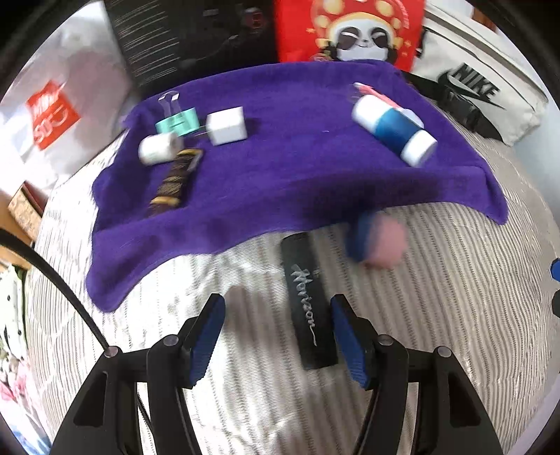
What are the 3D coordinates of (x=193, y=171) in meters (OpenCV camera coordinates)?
(-0.070, -0.061, 0.166)

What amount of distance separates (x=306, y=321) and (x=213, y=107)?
0.24m

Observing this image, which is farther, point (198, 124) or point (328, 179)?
point (198, 124)

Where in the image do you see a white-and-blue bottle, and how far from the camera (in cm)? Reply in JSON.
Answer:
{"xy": [393, 129], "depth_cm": 14.1}

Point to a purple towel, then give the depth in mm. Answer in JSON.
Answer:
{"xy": [280, 168], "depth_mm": 161}

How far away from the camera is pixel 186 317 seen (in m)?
0.12

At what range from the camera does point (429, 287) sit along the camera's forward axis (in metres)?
0.12

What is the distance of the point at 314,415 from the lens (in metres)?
0.10

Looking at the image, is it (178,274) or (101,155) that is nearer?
(178,274)

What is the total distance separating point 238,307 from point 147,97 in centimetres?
31.2

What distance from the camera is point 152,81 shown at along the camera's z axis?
0.643 ft

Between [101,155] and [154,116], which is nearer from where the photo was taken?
[154,116]

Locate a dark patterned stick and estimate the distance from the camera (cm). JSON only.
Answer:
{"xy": [174, 182], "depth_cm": 14.9}

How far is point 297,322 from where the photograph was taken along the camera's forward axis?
0.12m

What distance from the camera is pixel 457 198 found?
137mm

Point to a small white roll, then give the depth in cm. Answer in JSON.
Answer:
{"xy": [157, 148], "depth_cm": 15.5}

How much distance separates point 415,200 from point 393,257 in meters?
0.06

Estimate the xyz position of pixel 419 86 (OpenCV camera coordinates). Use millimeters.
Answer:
(236, -259, 223)

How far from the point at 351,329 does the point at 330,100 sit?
0.23m

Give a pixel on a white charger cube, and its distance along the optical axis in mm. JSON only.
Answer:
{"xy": [226, 125], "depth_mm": 158}

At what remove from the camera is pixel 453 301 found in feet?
0.37

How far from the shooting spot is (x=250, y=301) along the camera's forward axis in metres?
0.13

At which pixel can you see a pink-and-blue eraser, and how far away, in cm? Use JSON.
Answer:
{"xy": [378, 243], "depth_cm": 11.6}
